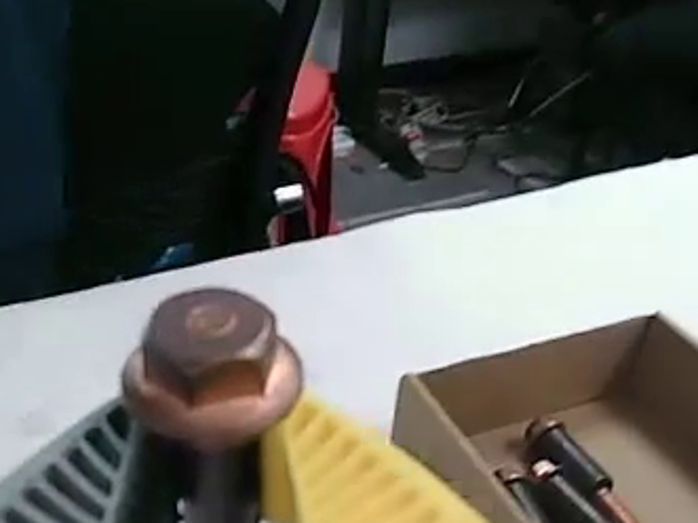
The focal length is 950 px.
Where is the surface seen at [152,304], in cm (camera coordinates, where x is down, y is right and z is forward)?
(2.5, -11.2, 53.7)

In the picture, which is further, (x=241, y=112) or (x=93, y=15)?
(x=241, y=112)

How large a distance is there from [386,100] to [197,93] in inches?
80.59

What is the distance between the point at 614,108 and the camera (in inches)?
77.40

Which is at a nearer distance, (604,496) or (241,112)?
(604,496)

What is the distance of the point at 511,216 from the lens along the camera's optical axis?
65.7 cm

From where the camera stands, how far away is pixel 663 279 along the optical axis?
1.999ft

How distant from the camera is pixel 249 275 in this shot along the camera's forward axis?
56.9cm

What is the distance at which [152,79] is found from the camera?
2.266ft

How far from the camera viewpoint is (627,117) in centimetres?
194.2

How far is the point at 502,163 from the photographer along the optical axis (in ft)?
8.069

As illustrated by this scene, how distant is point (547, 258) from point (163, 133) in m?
0.322

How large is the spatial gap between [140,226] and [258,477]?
73.5 centimetres

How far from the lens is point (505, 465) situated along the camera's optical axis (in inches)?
17.82

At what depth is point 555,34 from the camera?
2.714 metres

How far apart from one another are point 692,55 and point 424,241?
1.334m

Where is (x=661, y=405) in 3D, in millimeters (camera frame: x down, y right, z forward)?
(70, 152, 489)

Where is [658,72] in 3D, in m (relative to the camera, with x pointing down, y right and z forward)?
(-0.357, 0.581, 1.843)

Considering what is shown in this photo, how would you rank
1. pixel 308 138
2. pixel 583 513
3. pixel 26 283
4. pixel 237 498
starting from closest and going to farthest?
1. pixel 237 498
2. pixel 583 513
3. pixel 26 283
4. pixel 308 138

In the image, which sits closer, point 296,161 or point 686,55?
point 296,161

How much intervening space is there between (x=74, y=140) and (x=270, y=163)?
0.747ft

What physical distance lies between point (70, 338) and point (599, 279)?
0.320 meters

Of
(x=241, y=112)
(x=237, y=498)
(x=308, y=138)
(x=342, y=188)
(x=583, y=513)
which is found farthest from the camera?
(x=342, y=188)
